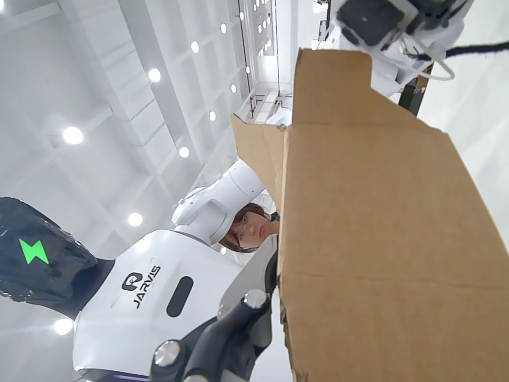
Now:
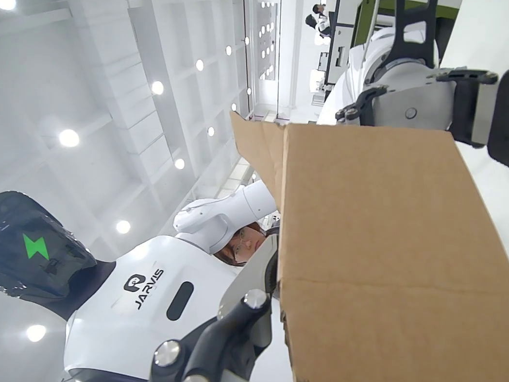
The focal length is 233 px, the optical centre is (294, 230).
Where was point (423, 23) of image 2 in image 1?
out of view
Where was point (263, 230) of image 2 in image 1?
[267, 214]
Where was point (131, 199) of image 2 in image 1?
[140, 192]
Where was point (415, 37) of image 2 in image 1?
out of view
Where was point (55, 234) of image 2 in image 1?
[53, 236]
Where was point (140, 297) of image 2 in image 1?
[138, 295]
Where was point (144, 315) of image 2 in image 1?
[144, 313]
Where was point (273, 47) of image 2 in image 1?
[269, 20]
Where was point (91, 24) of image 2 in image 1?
[81, 16]
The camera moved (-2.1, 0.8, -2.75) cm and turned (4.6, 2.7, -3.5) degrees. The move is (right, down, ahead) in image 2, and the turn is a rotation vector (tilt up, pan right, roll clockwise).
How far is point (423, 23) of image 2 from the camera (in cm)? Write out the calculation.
In image 1: out of view, so can't triangulate
Depth ≈ 18.9 cm
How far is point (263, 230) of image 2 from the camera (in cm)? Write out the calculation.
In image 1: (267, 214)
Lens distortion: small
Corrected for the turn = (267, 214) rotated by (-4.6, -2.7, 3.5) degrees = (256, 231)
Shift in x = 256 - 263 = -7 px, too small to triangulate
Depth ≈ 94.8 cm
